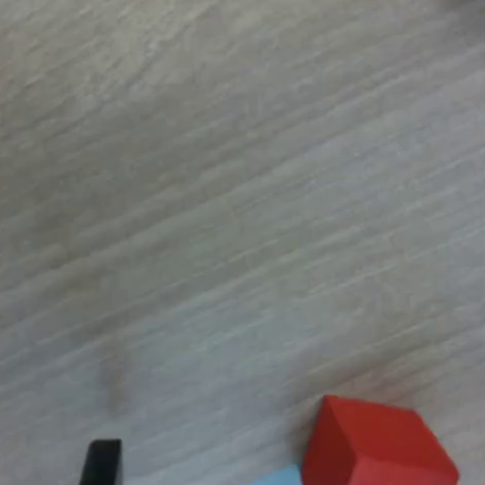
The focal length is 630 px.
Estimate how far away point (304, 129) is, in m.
0.14
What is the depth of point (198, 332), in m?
0.16
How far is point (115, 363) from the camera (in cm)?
15.8
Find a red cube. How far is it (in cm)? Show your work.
Position in the image: (378, 445)
Opposite edges: (309, 440), (437, 440)
Size in the image = 437 - 309 = 128 px
Physical size ~ 3.1 cm
Distance from the camera = focal length * physical size / size in the image = 630 * 3.1 / 128 = 15.3 cm
